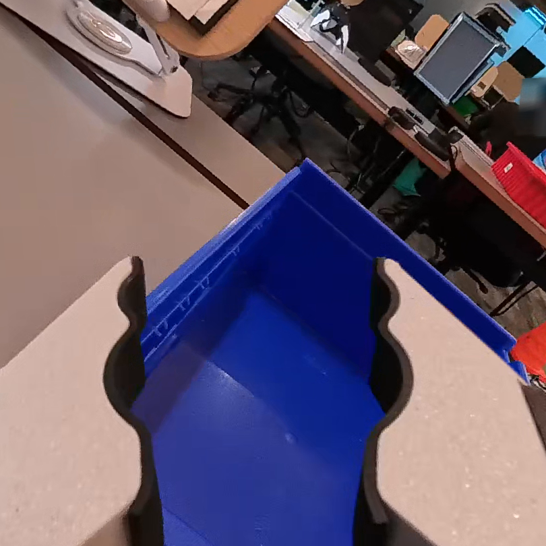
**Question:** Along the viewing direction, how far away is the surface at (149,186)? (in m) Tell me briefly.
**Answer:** In camera coordinates, the surface at (149,186) has a depth of 0.449 meters.

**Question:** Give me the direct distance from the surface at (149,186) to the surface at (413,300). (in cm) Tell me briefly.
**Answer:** The distance of the surface at (149,186) from the surface at (413,300) is about 37.0 centimeters.

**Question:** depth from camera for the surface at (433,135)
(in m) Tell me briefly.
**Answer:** Measured from the camera, the surface at (433,135) is 1.811 meters away.

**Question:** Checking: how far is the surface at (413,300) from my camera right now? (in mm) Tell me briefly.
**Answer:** The estimated depth of the surface at (413,300) from the camera is 112 millimeters.

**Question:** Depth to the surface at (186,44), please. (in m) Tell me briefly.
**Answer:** Along the camera's viewing axis, the surface at (186,44) is 0.469 meters out.

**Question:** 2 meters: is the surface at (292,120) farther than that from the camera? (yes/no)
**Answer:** Yes

